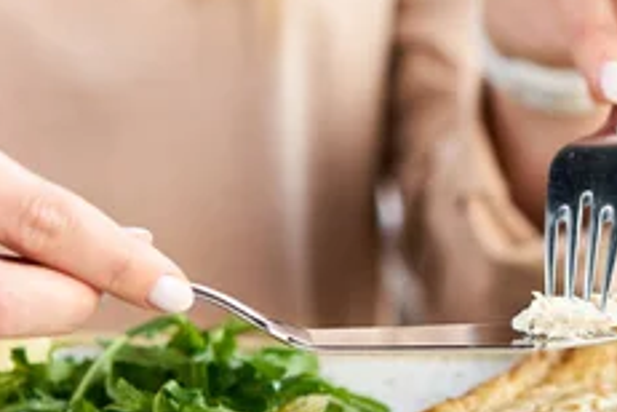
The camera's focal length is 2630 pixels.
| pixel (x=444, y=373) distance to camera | 89.2 cm |
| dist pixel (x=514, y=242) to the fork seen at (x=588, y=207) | 29.2 cm |
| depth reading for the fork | 82.4 cm |
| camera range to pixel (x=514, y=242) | 111.4 cm |
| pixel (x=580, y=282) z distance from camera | 81.9 cm |
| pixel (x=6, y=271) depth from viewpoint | 68.7 cm |
